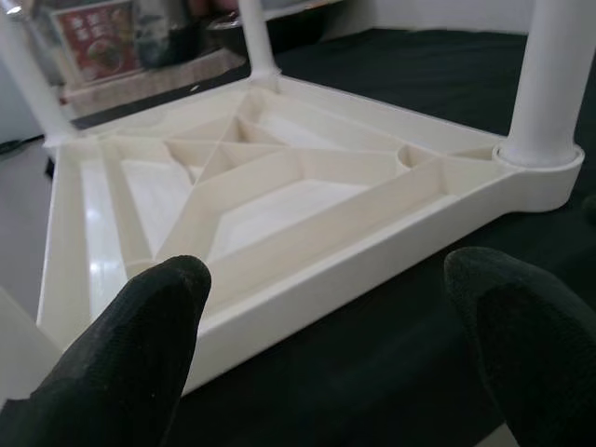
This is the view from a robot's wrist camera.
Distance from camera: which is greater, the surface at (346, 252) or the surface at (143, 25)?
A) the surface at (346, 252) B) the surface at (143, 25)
B

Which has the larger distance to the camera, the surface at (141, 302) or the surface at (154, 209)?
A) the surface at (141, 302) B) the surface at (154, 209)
B

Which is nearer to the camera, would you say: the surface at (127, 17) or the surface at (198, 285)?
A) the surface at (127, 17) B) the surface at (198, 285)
B

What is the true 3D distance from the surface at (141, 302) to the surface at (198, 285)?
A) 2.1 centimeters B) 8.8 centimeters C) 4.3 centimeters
A

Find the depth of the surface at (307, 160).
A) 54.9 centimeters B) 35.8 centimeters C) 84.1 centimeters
B

